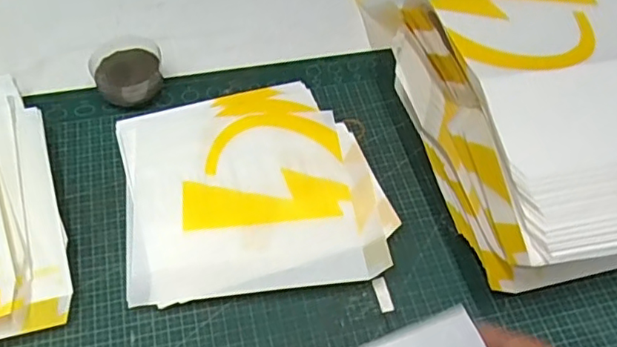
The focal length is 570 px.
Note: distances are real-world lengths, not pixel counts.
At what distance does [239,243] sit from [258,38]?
0.27 m

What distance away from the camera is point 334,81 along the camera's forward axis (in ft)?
1.85

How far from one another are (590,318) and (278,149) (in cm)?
27.9

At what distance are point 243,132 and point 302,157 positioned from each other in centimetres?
5.8

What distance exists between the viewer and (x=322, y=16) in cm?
64.2

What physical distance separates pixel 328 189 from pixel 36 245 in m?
0.23

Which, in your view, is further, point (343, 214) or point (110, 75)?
point (110, 75)

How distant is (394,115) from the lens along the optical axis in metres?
0.54

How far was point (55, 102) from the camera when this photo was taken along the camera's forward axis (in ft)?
1.74

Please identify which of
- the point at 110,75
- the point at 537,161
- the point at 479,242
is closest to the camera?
the point at 537,161

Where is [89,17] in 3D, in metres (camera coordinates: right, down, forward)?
(-0.240, -0.171, 0.627)

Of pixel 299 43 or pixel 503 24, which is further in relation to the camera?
pixel 299 43

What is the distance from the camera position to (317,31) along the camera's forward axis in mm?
627

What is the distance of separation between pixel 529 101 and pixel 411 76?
12.9cm

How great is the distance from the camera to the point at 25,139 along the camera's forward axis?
0.47m

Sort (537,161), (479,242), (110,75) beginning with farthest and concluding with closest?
1. (110,75)
2. (479,242)
3. (537,161)

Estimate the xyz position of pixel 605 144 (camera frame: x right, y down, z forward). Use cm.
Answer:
(20.8, -2.0, 40.1)

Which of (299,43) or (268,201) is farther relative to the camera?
(299,43)

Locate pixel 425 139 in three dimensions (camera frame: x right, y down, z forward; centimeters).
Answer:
(10.1, -2.9, 49.2)

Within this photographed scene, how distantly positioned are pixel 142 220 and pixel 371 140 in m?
0.21

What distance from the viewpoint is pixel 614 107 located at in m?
0.41

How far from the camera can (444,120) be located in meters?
0.47

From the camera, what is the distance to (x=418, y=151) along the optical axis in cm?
50.9
